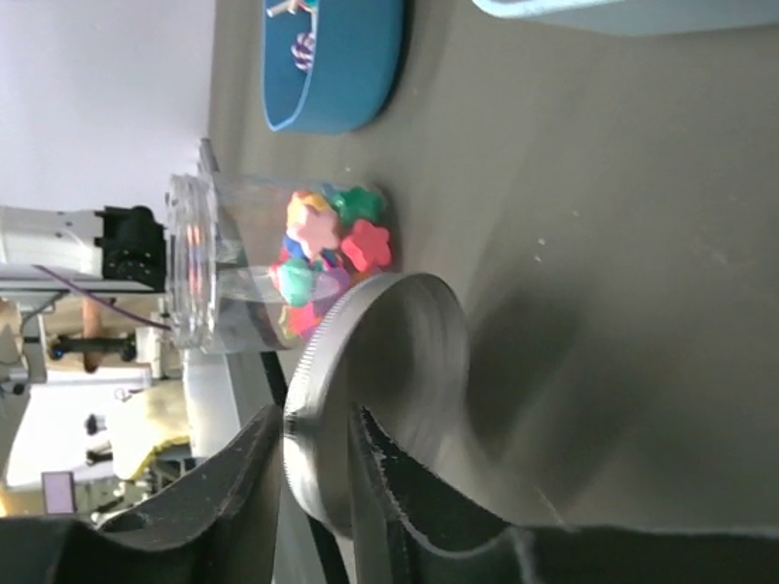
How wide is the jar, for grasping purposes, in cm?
10.3 cm.
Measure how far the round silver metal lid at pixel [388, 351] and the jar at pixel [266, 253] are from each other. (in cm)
9.1 cm.
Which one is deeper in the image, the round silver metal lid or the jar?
The jar.
